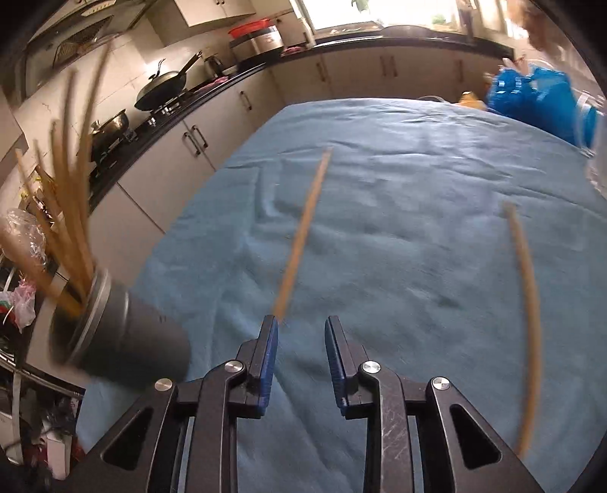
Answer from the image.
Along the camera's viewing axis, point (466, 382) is 9.9 cm out.
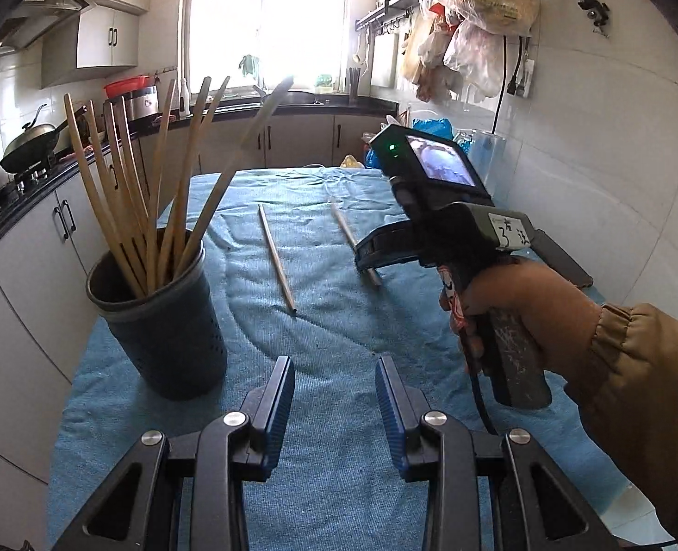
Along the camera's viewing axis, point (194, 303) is 15.0 cm out.
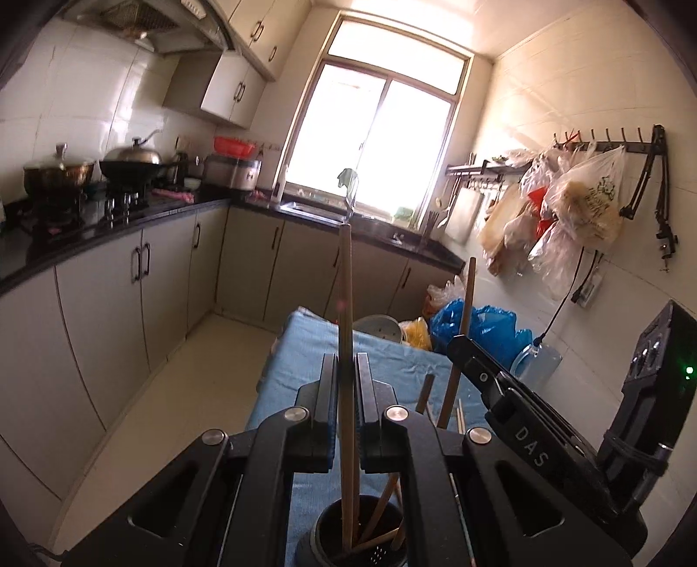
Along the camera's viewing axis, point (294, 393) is 39.2 cm out.
